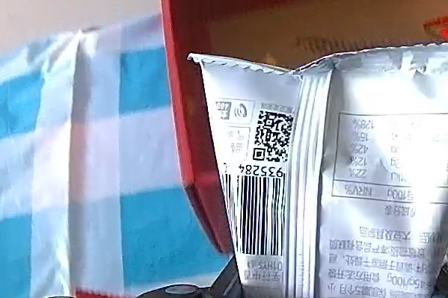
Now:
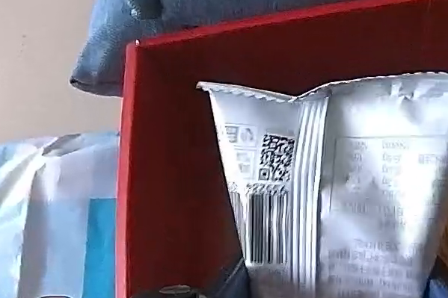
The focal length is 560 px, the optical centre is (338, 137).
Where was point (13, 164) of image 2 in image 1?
[59, 39]
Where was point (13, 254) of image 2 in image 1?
[65, 87]
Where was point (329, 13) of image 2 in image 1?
out of view
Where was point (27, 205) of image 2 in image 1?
[73, 58]
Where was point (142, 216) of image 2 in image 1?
[175, 10]
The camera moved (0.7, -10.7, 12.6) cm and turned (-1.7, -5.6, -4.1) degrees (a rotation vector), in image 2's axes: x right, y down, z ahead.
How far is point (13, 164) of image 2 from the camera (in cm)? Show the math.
Match in image 1: (59, 39)
Lens distortion: too large to triangulate
Depth by eye: about 24.7 cm
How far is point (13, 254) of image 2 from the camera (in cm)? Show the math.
Match in image 1: (65, 87)
Lens distortion: too large to triangulate
Depth by eye: about 21.9 cm
